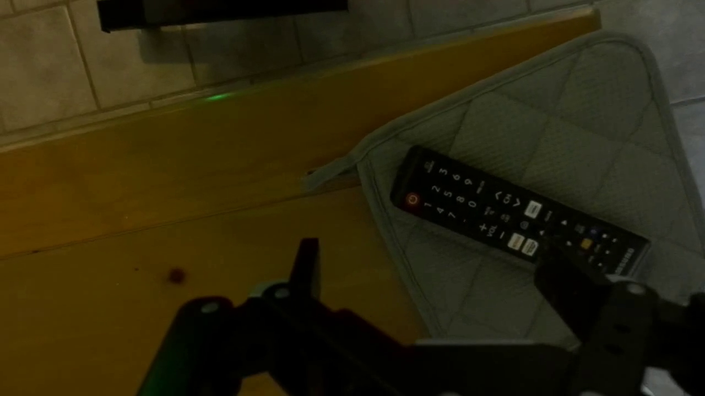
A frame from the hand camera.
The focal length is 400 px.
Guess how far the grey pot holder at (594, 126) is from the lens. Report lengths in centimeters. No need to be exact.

28 centimeters

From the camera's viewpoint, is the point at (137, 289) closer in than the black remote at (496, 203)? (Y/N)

N

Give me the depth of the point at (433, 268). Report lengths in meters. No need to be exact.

0.30 meters

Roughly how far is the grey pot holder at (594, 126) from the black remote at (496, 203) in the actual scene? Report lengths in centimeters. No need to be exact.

9 centimeters

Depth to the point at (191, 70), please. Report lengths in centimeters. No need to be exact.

119 centimeters

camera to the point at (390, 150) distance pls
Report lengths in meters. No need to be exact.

0.29 meters

